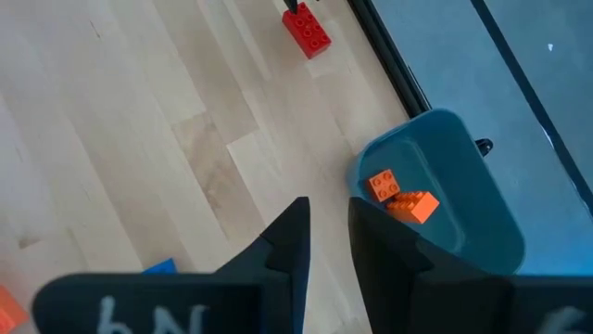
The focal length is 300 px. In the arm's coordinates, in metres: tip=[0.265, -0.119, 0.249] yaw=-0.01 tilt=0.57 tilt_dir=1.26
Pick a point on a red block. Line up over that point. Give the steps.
Red block: pixel (301, 23)
Spot straight below the gripper: (261, 221)
Error right in the image ≈ 0.043 m
Error up in the image ≈ 0.248 m
Image right, in the arm's axes = (cos(yaw), sin(yaw)) = (cos(-0.01), sin(-0.01)) = (1.000, -0.010)
Image up, in the arm's axes = (-sin(yaw), cos(yaw)) = (0.010, 1.000)
Move = error right * image right + error up * image up = 0.043 * (1.000, -0.010) + 0.248 * (0.010, 1.000) = (0.045, 0.248) m
New position = tip + move = (0.265, -0.119) + (0.045, 0.248) = (0.310, 0.129) m
Length of the move = sqrt(0.045^2 + 0.248^2) = 0.252 m
Lined up already (within 0.02 m)? 0.252 >= 0.02, so no
